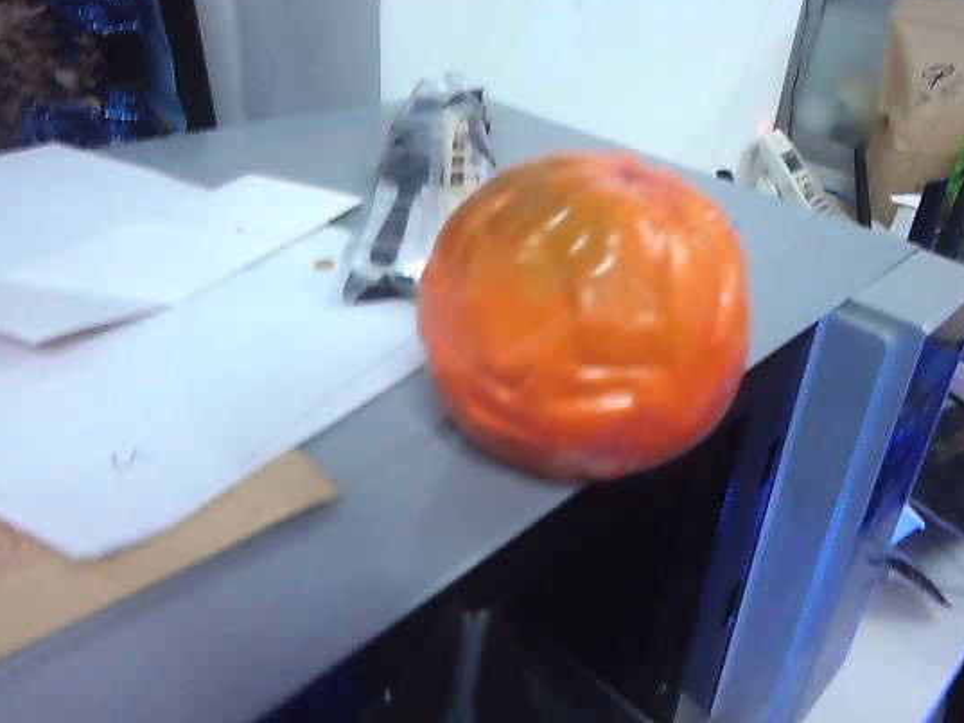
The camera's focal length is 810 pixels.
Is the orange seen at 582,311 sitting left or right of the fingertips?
right

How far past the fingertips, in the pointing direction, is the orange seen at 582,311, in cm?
7.4

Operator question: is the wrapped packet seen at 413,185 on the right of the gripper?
nope

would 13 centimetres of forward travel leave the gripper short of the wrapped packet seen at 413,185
yep

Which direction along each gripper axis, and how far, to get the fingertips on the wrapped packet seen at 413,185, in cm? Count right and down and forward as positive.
(-5.2, 4.6, 25.4)

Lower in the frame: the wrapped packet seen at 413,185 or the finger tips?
the finger tips

